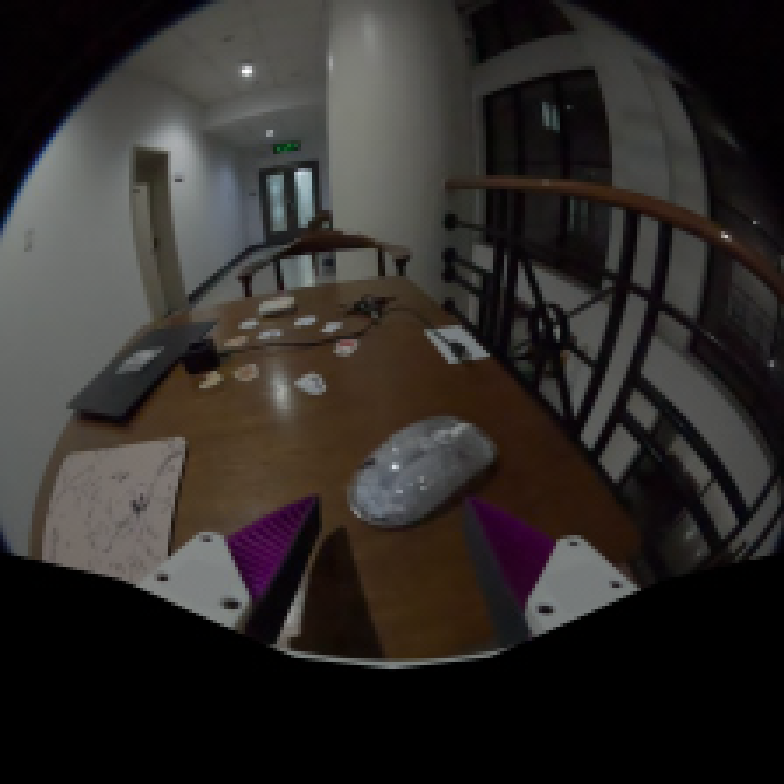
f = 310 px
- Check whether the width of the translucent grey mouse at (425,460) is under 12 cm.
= yes
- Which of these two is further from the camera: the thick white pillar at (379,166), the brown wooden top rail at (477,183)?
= thick white pillar
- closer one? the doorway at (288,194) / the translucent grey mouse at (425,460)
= translucent grey mouse
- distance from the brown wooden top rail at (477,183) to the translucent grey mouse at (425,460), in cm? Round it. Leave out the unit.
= 122
